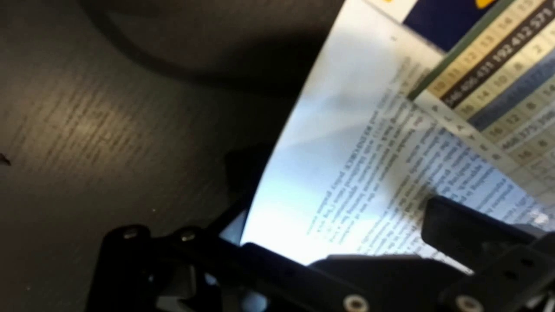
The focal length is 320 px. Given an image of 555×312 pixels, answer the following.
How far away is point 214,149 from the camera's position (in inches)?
5.39

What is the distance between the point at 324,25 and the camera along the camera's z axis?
0.115m

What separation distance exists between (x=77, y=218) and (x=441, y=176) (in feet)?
0.558

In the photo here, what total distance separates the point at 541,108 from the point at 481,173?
3.4 cm

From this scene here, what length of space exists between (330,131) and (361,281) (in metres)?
0.063

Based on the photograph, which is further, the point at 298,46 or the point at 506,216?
the point at 506,216

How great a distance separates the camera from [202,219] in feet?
0.497

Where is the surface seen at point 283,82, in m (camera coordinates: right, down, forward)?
(0.002, -0.029, 0.124)

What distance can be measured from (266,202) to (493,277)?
0.089 metres

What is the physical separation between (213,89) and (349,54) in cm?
5.4

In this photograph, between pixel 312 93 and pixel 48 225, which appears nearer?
pixel 312 93

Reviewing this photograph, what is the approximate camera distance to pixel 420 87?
0.119 meters

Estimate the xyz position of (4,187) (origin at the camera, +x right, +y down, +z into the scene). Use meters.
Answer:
(-0.131, 0.015, 0.152)

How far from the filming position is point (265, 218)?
5.82 inches

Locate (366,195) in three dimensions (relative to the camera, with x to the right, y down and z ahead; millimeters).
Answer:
(38, 17, 141)

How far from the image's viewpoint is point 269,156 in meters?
0.137

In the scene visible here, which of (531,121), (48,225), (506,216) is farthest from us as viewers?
(48,225)

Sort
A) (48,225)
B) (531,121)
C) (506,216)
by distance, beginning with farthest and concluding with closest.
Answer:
(48,225) > (506,216) > (531,121)

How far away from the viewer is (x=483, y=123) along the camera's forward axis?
0.117 m

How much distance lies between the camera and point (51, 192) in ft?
0.496

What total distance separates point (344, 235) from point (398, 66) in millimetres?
79

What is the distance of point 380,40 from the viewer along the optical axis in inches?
4.53

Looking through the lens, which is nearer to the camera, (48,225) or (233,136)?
(233,136)
